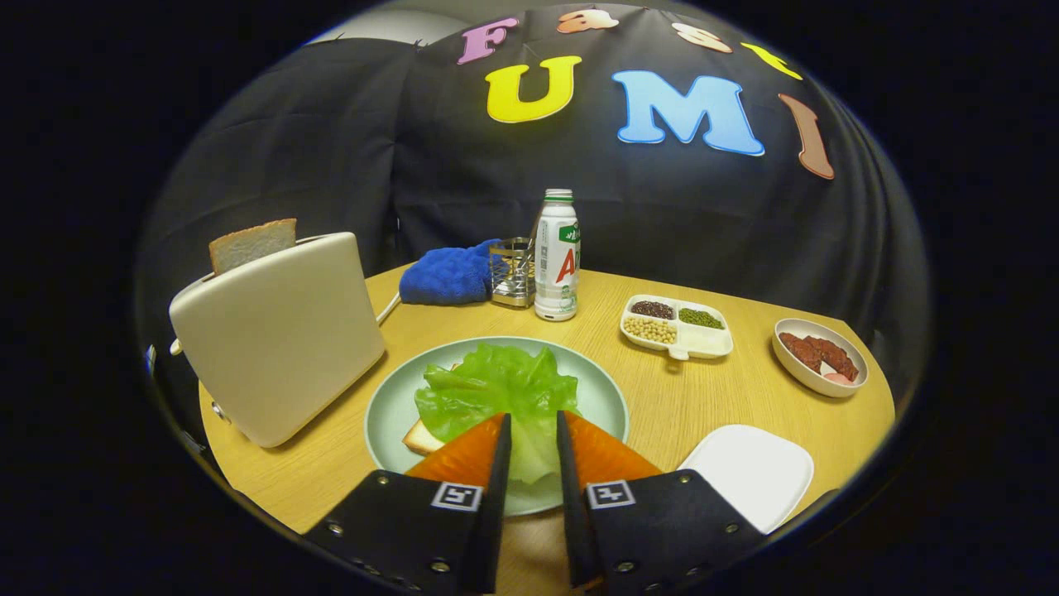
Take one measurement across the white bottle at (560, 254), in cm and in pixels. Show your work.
Actual size ≈ 6.2 cm
Edges: (534, 254), (578, 254)
Apparent size = 578 - 534 = 44 px
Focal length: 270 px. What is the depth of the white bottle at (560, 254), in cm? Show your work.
Distance = focal length * actual size / apparent size = 270 * 6.2 / 44 = 38.0 cm
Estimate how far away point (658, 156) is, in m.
0.500
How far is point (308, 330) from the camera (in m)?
0.167
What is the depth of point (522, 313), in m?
0.433
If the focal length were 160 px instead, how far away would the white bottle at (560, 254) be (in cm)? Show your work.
Distance = focal length * actual size / apparent size = 160 * 6.2 / 44 = 22.5 cm
